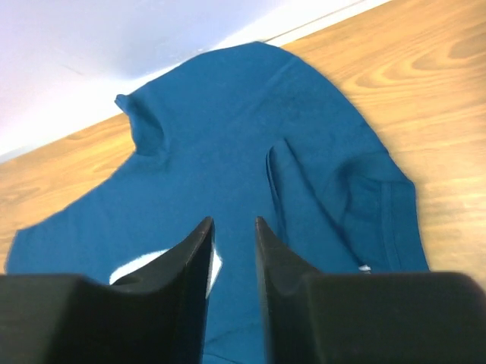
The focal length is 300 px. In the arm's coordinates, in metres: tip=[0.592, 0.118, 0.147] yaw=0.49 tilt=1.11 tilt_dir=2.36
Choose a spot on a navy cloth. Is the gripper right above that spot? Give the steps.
Navy cloth: pixel (245, 136)
Going straight down, the gripper lands at: (311, 225)
Error right in the picture ≈ -0.062 m
Error up in the picture ≈ 0.088 m
Picture right, in the arm's axes = (cos(yaw), sin(yaw)) = (cos(0.49), sin(0.49)) = (0.882, 0.471)
Picture up, in the arm's axes = (-sin(yaw), cos(yaw)) = (-0.471, 0.882)
Move = error right · picture right + error up · picture up = -0.062 · (0.882, 0.471) + 0.088 · (-0.471, 0.882) = (-0.096, 0.048) m
Target = tip + move = (0.592, 0.118) + (-0.096, 0.048) = (0.496, 0.166) m
Length of the move = √((-0.096)² + 0.048²) = 0.107 m
Lined up (within 0.02 m)? 0.107 ≥ 0.02, so no
